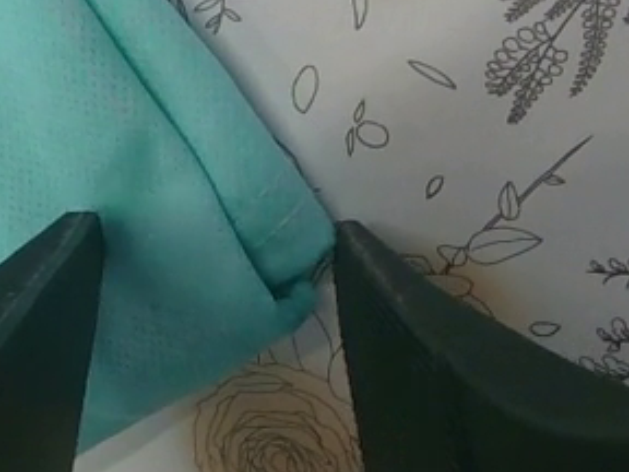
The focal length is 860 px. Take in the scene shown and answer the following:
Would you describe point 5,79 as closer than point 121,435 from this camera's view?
Yes

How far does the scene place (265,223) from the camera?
0.146 meters

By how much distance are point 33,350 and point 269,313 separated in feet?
0.179

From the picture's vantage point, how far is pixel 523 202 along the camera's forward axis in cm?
14.4

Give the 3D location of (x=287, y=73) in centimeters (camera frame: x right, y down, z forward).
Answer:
(-0.5, -2.8, 14.7)

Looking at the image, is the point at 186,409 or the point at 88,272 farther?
the point at 186,409

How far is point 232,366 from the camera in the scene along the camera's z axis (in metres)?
0.155

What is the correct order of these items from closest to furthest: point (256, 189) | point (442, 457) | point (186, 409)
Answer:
point (442, 457), point (256, 189), point (186, 409)

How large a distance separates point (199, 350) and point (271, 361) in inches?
0.79

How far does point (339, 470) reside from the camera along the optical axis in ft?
0.566

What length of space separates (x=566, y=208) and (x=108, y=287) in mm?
78

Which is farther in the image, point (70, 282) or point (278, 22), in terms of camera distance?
point (278, 22)

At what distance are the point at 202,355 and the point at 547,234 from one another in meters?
0.062

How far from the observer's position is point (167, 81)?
0.140 meters

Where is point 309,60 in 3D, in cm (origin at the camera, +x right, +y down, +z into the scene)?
(-0.1, -3.0, 14.6)

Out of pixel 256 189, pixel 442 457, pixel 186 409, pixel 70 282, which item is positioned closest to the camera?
pixel 442 457

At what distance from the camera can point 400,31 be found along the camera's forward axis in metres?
0.139

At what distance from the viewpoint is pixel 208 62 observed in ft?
0.468

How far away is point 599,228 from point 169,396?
8.0cm

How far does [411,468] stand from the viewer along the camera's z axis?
0.093 m

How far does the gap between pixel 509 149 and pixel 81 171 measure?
71mm

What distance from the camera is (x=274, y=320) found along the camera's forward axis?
0.150 metres

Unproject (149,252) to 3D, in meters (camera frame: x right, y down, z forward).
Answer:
(-0.028, 0.003, 0.147)
